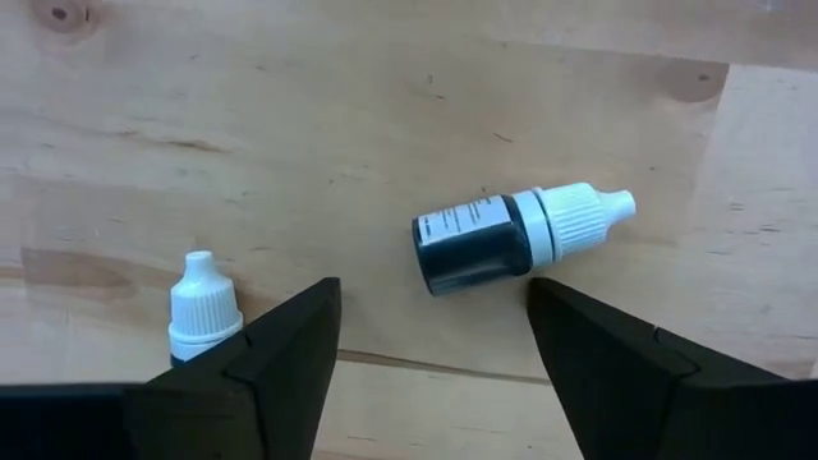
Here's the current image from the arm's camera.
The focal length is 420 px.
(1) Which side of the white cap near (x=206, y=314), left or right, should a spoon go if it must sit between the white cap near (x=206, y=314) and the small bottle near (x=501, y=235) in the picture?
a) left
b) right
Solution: b)
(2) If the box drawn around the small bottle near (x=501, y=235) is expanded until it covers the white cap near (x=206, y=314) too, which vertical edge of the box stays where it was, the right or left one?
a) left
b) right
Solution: b)
